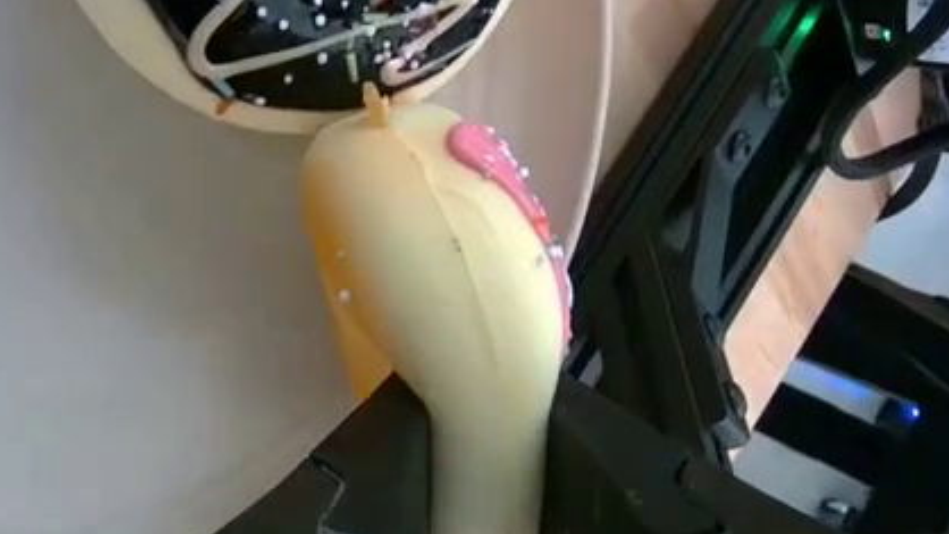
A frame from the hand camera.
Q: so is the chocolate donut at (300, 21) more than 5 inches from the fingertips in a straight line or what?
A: No
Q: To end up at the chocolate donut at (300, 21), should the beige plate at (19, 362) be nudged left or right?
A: Right
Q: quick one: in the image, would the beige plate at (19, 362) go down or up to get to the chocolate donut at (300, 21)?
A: Up
